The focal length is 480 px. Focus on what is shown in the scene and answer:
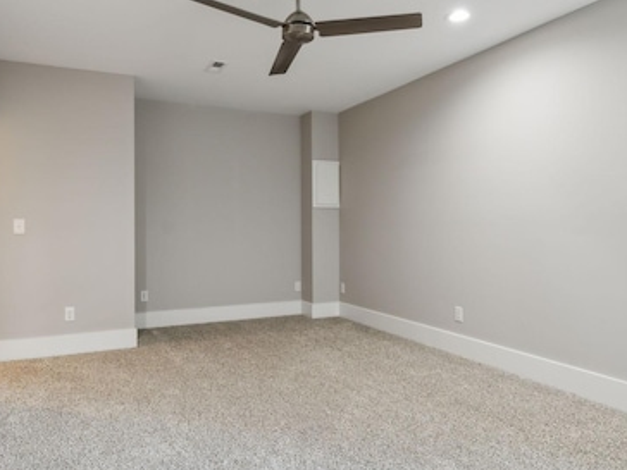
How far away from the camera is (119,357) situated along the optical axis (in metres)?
3.86

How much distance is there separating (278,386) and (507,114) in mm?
2549

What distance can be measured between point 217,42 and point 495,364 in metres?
3.16

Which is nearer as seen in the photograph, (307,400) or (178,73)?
(307,400)

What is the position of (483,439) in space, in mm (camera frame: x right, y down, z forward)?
(846, 1031, 2491)

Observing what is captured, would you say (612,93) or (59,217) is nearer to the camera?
(612,93)

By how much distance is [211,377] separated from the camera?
3374mm

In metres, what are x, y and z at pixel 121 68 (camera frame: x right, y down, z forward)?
(-1.63, -1.41, 3.94)

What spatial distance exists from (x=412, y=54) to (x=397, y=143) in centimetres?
107

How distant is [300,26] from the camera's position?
2.54 meters

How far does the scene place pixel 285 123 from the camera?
5712mm

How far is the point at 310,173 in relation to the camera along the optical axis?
18.1ft

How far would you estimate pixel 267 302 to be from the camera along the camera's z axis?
5.62m

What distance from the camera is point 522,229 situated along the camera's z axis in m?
3.52

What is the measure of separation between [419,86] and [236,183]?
2236 mm

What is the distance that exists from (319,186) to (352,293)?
127cm

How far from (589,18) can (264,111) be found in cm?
338

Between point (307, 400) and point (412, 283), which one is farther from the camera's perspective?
point (412, 283)

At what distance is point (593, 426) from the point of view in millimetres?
2695

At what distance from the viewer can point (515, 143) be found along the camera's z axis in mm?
3551

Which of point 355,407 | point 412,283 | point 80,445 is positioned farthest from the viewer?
point 412,283

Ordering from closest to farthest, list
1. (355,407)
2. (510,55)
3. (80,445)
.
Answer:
1. (80,445)
2. (355,407)
3. (510,55)

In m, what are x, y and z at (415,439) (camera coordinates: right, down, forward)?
(0.51, 1.03, 2.47)
